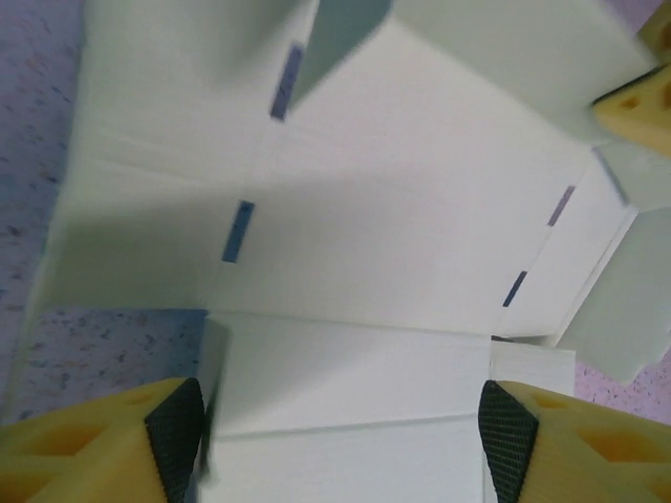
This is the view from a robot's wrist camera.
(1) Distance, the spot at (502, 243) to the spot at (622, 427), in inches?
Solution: It's about 4.8 in.
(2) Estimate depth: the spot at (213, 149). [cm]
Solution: About 11.1 cm.
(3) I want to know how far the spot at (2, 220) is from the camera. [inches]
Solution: It's roughly 5.2 in from the lens.
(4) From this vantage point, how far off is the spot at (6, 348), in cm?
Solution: Its depth is about 12.6 cm.
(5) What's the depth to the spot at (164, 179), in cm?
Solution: The camera is 10.8 cm from the spot at (164, 179).
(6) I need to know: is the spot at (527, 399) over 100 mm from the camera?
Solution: No.
